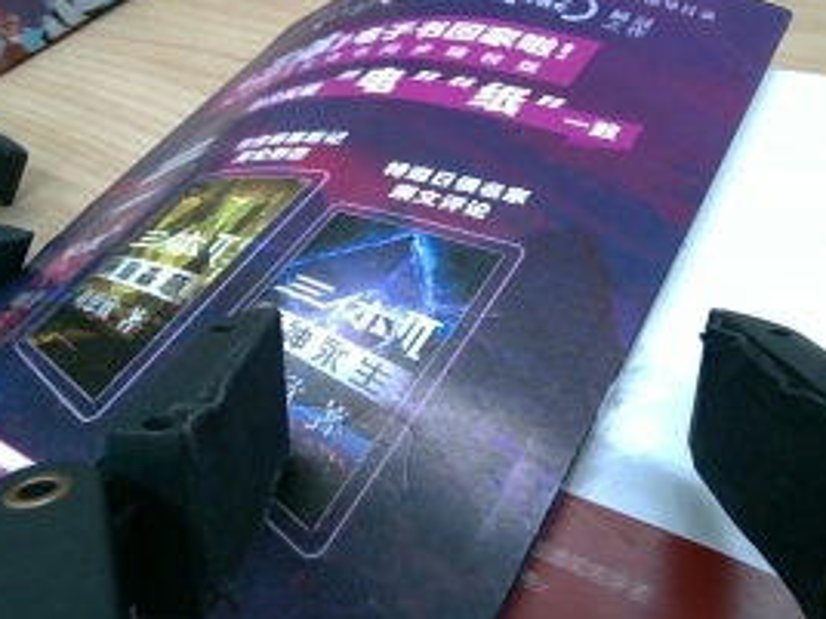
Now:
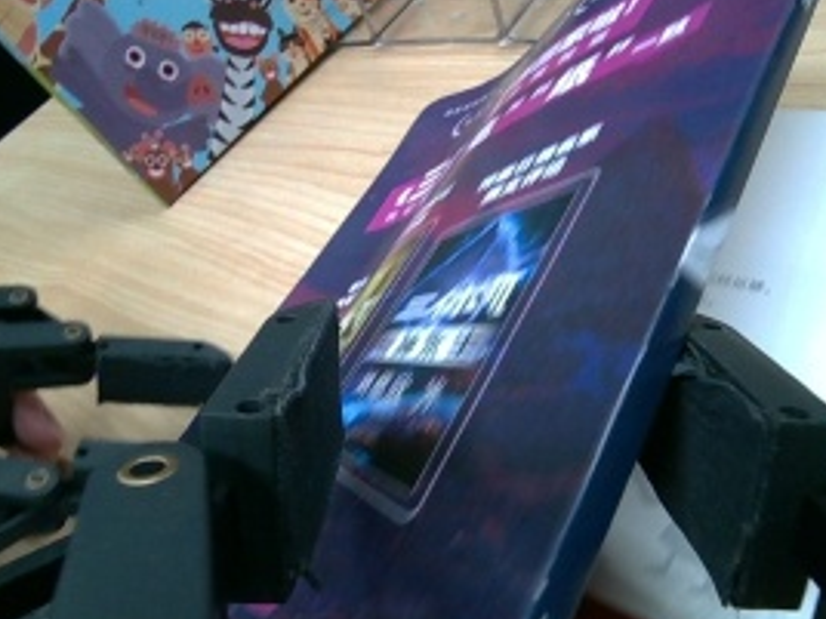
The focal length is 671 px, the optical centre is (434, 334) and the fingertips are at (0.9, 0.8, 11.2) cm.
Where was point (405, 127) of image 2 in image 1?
[276, 39]
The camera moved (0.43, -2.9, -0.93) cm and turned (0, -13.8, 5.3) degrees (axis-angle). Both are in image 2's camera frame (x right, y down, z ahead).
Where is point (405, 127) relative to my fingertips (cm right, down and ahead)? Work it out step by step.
Same point in image 1: (276, 39)
Lens distortion: small
Without the rotation = (276, 39) rotated by (0, 13.8, -5.3) degrees = (415, 56)
Disparity in y = 56 − 127 = -71 px
Pixels from centre = 56 − 334 = -278 px
Depth = (focal length × move down − pixels from centre × move ahead) / disparity = (671 × (-2.9) − (-278) × (-0.93)) / (-71) = (-1945.9 − 258.54) / (-71) = -2204.44 / (-71) = 31.0 cm
Right of the camera = (x − centre x) × depth / focal length = (405 − 434) × 31.0 / 671 = -1.3 cm
Down from the camera = (y − centre y) × depth / focal length = (127 − 334) × 31.0 / 671 = -9.6 cm
From the fingertips = (right, down, depth) − fingertips = (-1.3, -9.6, 31.0) − (0.9, 0.8, 11.2) = (-2.2, -10.4, 19.8) cm
Between the fingers? no
